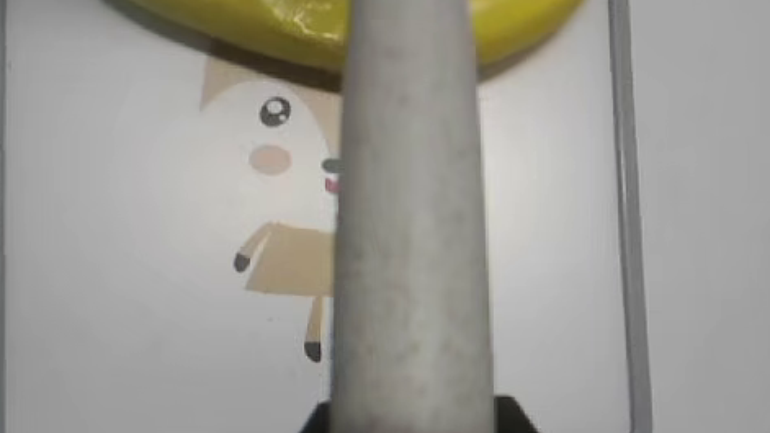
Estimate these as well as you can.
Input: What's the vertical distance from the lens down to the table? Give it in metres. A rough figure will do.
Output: 0.28 m.
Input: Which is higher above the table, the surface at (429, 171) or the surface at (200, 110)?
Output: The surface at (429, 171).
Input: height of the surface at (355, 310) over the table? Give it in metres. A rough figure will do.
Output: 0.18 m.
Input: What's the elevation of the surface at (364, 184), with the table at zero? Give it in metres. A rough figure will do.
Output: 0.18 m.
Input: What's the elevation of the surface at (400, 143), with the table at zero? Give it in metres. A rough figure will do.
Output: 0.18 m.
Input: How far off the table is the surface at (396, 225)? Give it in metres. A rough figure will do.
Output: 0.19 m.
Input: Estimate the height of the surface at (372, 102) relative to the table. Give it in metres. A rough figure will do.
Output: 0.18 m.
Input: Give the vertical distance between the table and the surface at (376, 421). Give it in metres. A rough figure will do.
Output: 0.19 m.
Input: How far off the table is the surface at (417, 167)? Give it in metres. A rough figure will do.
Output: 0.18 m.
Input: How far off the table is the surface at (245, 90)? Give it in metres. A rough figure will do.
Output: 0.00 m.
